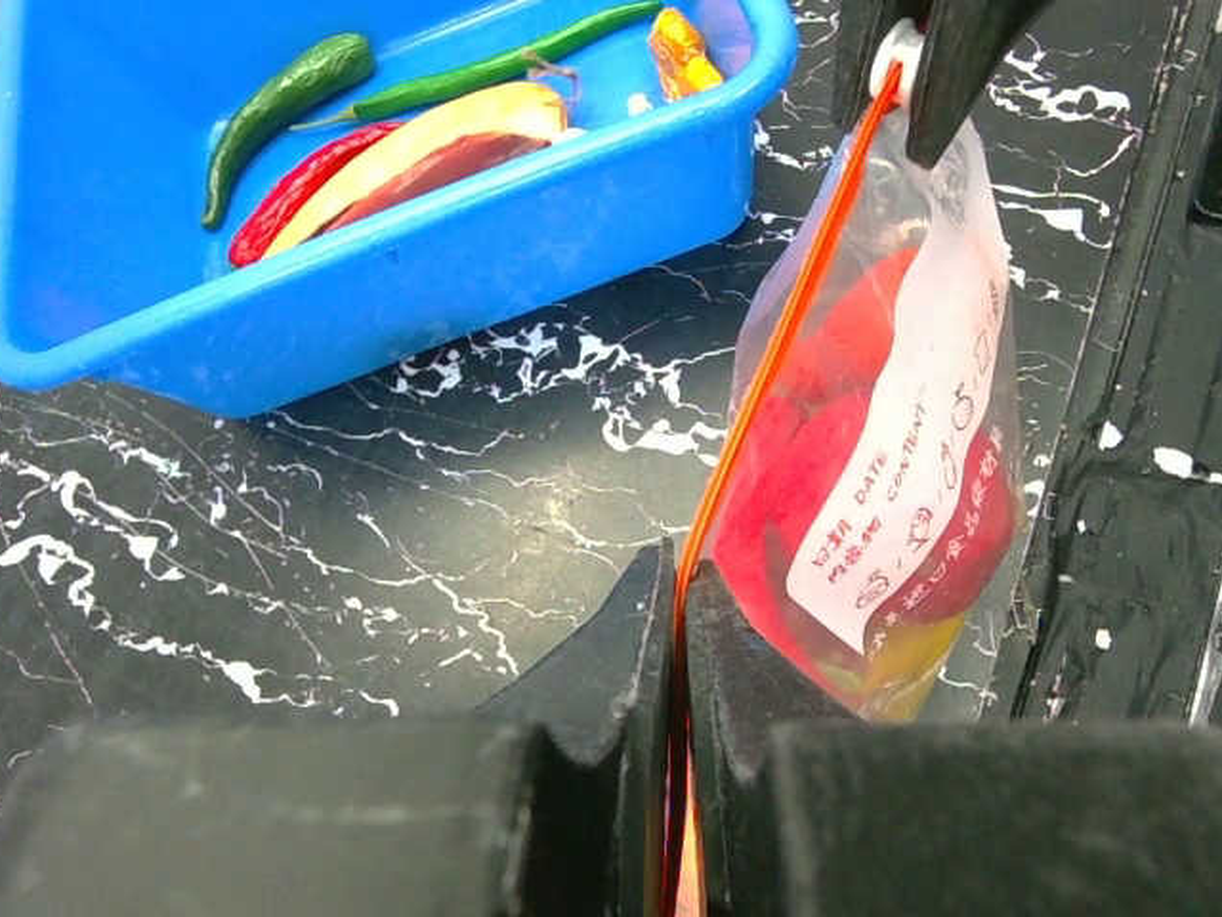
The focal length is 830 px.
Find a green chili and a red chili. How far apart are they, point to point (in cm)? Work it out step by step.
Green chili: at (287, 96), depth: about 53.2 cm
Red chili: at (287, 190), depth: about 49.2 cm
Offset across the image: about 7.7 cm
Depth offset = 53.2 - 49.2 = 4.0 cm
Total distance = sqrt(offset across the image^2 + depth offset^2) = sqrt(7.7^2 + 4.0^2) = 8.7 cm
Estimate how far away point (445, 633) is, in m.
0.408
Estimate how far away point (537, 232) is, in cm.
38.5
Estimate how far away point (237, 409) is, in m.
0.455
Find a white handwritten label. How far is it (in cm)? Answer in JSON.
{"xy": [917, 440], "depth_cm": 19.0}
